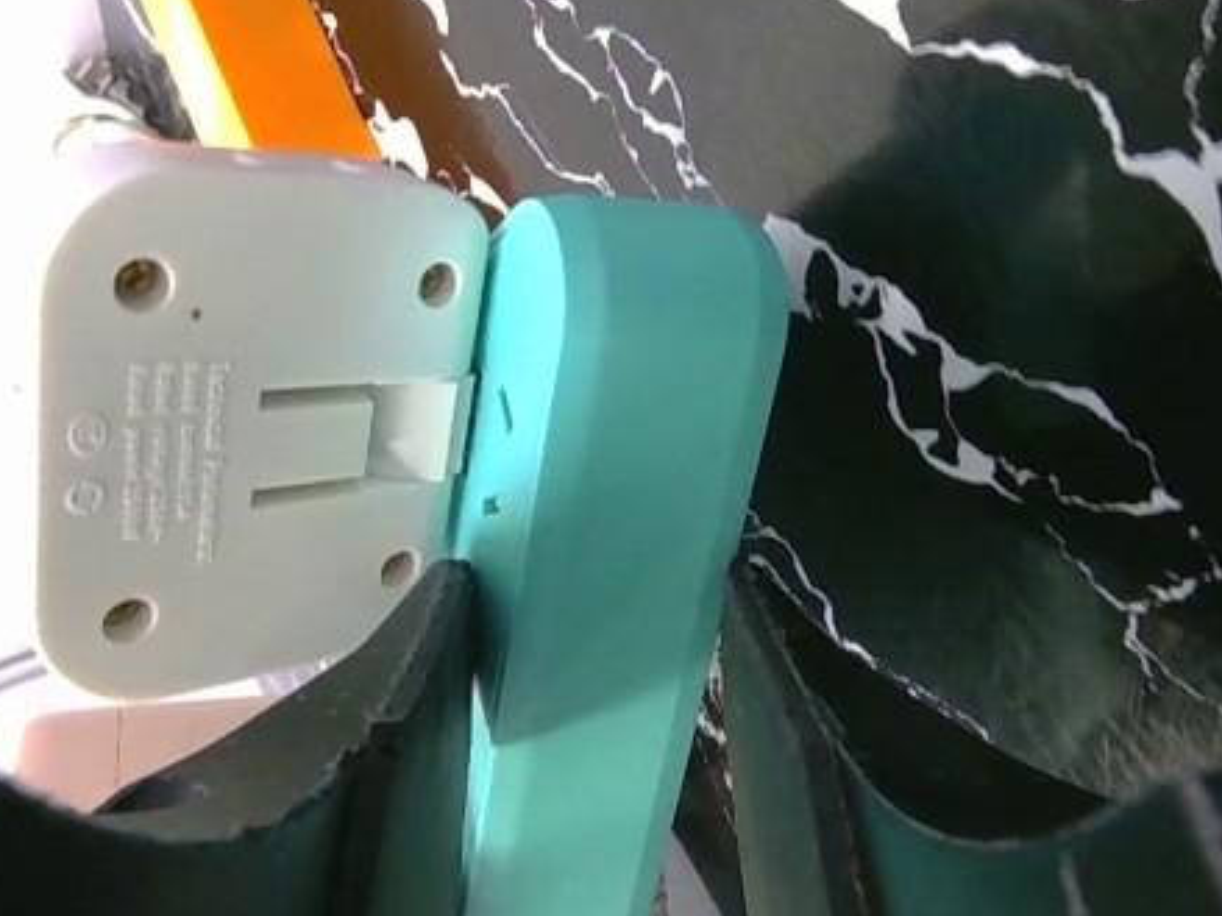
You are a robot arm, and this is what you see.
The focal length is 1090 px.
Q: Please check if the white adapter seen at 260,318's width goes beyond 2 centimetres.
A: yes
